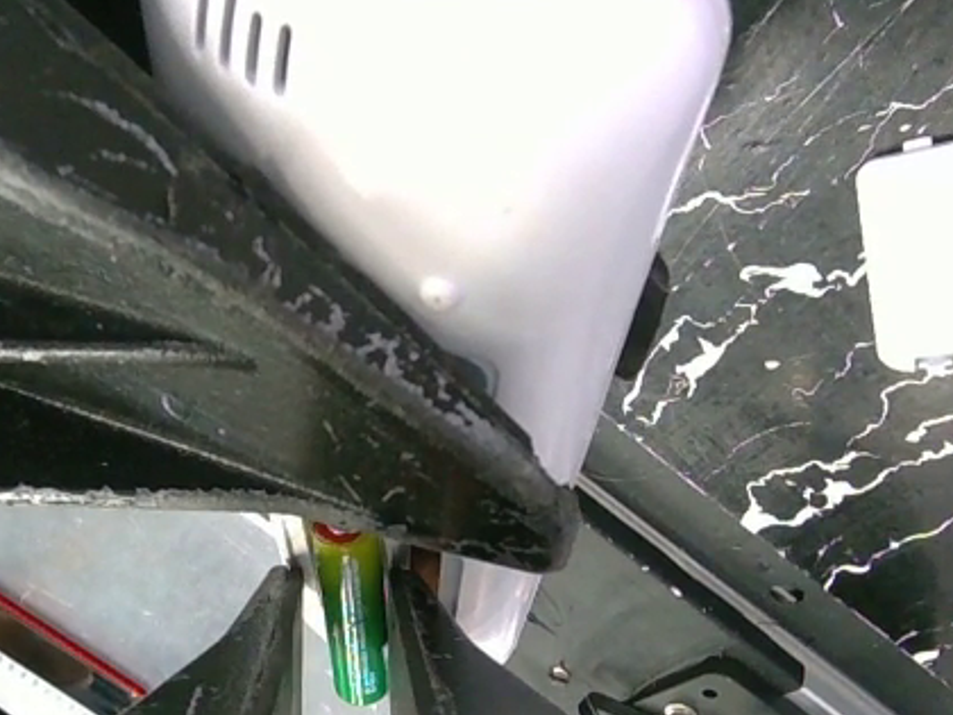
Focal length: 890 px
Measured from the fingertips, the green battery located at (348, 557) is 2.5 cm away.
